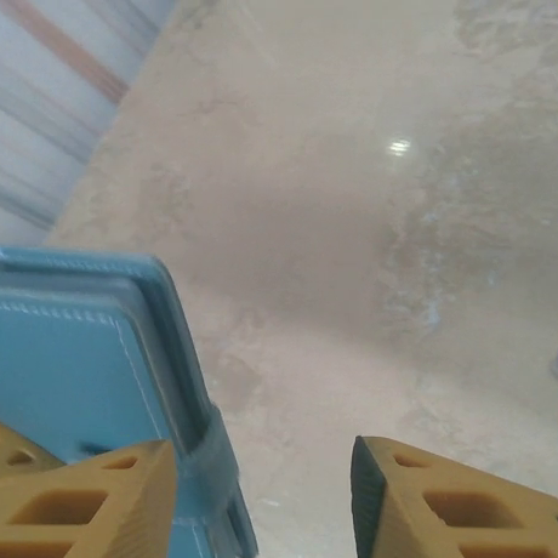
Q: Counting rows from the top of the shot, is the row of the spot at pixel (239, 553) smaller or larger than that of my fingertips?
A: larger
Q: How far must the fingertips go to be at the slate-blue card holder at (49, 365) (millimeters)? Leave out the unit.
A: 52
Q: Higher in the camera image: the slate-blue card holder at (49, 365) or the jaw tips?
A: the slate-blue card holder at (49, 365)
